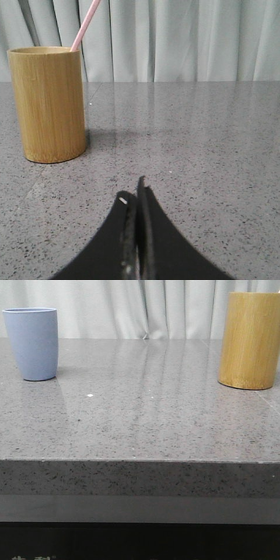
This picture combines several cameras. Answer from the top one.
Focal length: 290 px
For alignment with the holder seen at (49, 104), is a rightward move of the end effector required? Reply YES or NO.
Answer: NO.
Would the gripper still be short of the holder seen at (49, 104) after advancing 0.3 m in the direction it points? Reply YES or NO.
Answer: NO.
